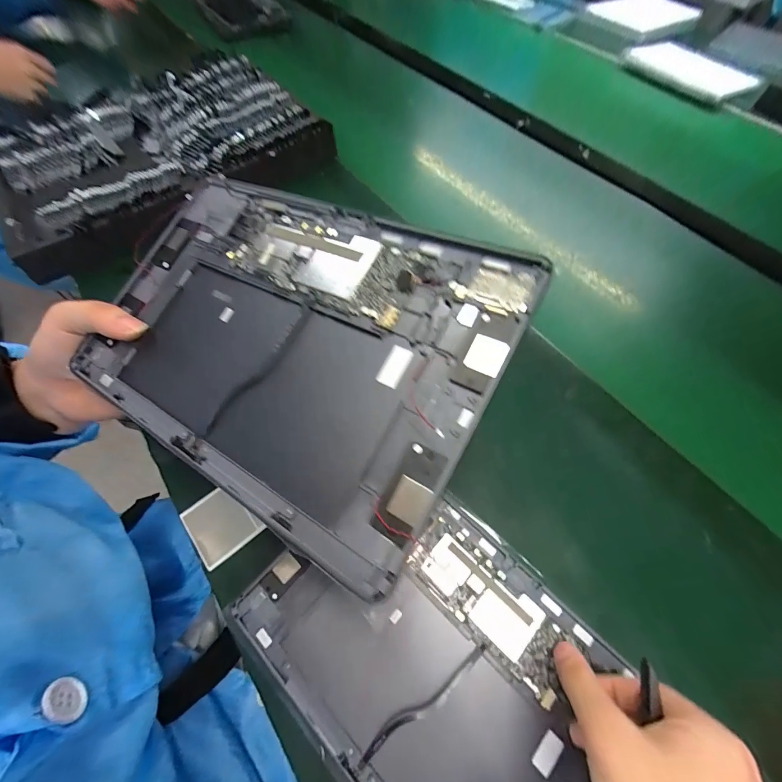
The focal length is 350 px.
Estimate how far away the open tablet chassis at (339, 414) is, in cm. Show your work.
Endpoints: (132, 272), (465, 450)
Physical size ~ 21.5 cm
Apparent size = sqrt((465 - 132)**2 + (450 - 272)**2) = 378 px
Depth = focal length * physical size / apparent size = 350 * 21.5 / 378 = 19.9 cm
